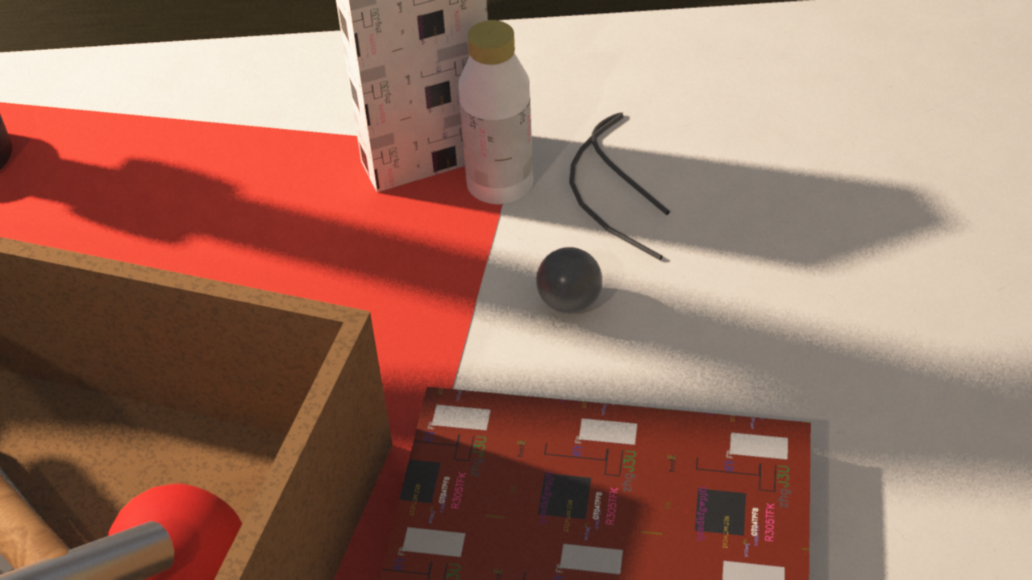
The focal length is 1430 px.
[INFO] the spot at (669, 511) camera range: 78.9 cm
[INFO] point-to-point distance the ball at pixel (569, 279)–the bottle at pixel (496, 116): 12.5 cm
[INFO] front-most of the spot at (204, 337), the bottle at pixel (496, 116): the spot at (204, 337)
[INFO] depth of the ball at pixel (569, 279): 89.5 cm
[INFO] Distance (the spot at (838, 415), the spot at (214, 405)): 37.6 cm
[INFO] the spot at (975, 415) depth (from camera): 85.8 cm
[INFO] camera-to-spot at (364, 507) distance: 82.6 cm
